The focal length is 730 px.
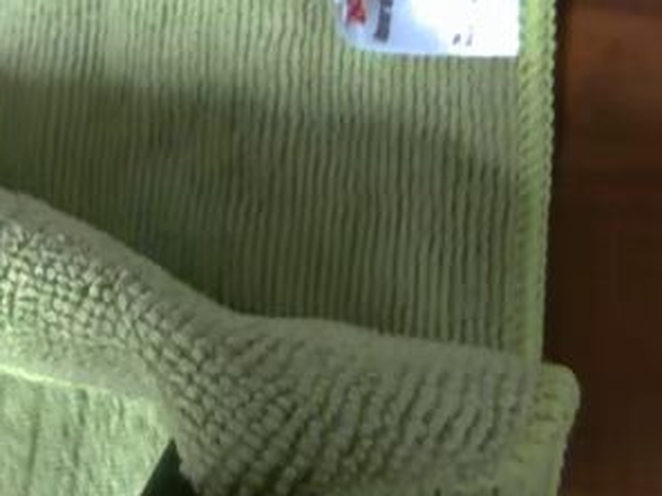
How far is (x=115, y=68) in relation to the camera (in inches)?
5.31

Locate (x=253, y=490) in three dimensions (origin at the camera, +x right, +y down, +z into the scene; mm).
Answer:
(-8, 24, 73)

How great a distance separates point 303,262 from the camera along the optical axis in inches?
5.12

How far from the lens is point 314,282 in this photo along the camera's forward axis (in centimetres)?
13.0

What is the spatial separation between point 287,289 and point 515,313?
0.038m

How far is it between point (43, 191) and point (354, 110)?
0.062 meters

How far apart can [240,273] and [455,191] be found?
40mm

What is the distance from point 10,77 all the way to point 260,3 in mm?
53

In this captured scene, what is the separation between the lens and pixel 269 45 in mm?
132

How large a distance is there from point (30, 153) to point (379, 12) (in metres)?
0.072

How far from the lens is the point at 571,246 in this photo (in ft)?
0.416

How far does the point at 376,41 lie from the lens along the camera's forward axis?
130mm

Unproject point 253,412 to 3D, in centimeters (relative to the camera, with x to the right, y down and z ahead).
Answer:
(-0.9, 1.9, 8.3)

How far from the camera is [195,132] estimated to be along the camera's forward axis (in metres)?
0.133

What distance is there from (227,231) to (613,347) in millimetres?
67

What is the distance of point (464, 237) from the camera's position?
0.128 m

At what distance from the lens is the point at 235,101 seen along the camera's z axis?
0.434ft

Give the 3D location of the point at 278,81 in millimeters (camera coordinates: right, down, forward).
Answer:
(-10, -31, 132)
